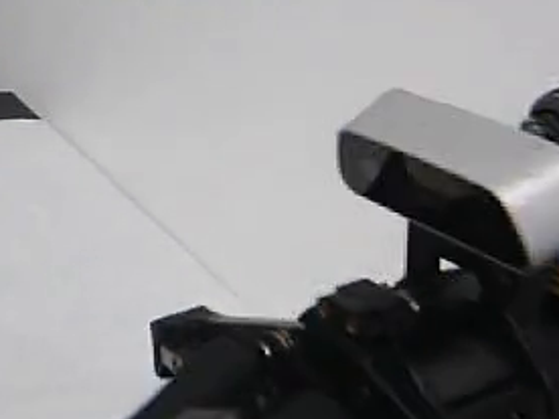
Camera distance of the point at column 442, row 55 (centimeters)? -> 73.9 centimeters
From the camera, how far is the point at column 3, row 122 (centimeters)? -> 90.2 centimeters
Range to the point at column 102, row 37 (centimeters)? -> 87.4 centimeters
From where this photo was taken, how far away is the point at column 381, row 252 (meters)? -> 0.797 meters
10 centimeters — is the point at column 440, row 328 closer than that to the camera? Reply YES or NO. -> NO
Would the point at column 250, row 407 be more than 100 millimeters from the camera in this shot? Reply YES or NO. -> YES
